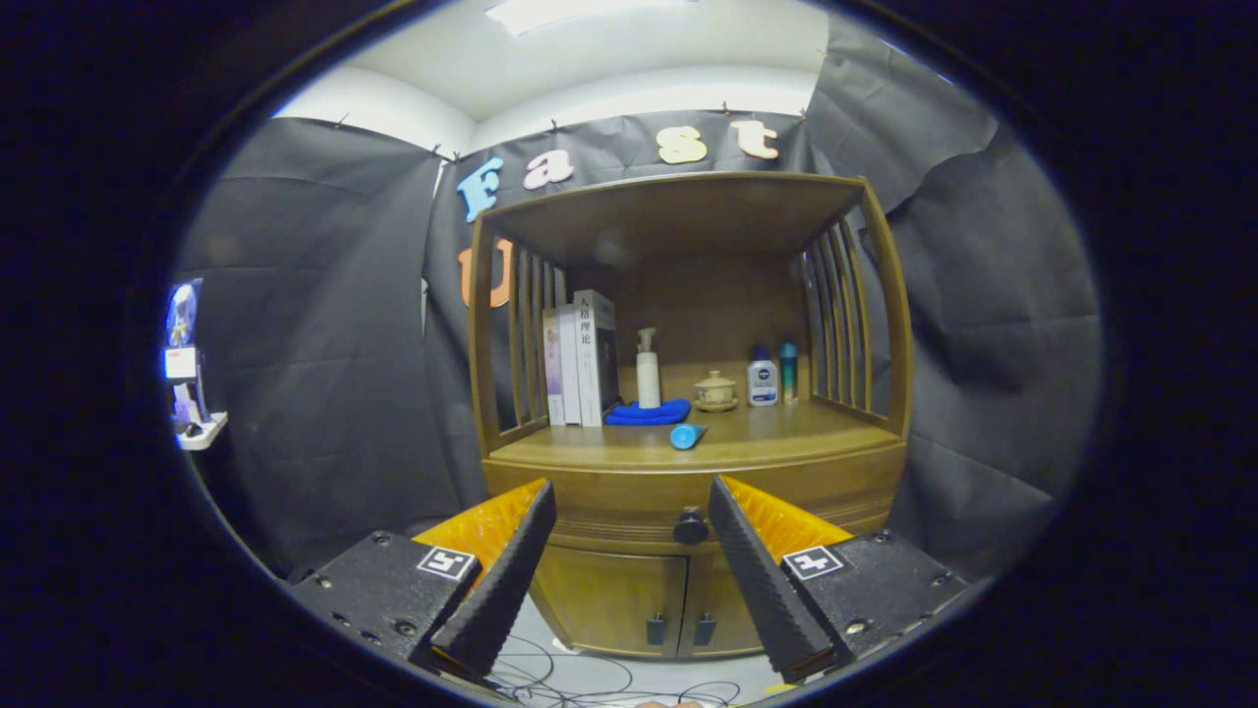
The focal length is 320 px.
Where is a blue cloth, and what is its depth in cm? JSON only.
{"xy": [674, 409], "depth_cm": 63.6}
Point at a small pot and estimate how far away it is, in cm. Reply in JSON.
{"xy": [714, 386], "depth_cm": 65.9}
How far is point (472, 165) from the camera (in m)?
1.009
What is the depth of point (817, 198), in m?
0.395
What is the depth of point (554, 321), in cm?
63.9
